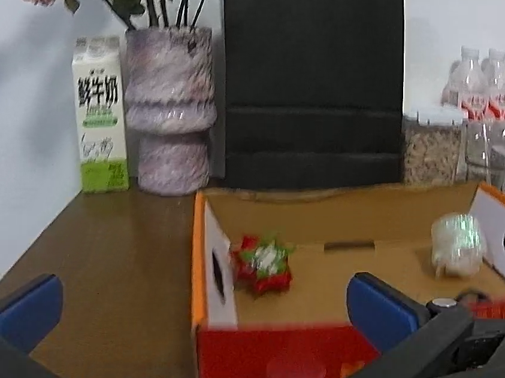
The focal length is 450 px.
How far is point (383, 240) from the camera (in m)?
0.476
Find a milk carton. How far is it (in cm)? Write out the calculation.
Position in the image: (100, 129)
Edge pixels: (94, 38), (105, 190)
Size in the image = sqrt((105 - 94)**2 + (190 - 38)**2) = 152 px
True size ~ 23.6 cm
Distance from the camera = focal length * true size / size in the image = 450 * 23.6 / 152 = 69.9 cm
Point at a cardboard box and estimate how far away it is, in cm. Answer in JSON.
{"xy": [257, 347], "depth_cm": 24.5}
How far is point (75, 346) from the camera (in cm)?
33.1
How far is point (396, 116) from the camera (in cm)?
60.0
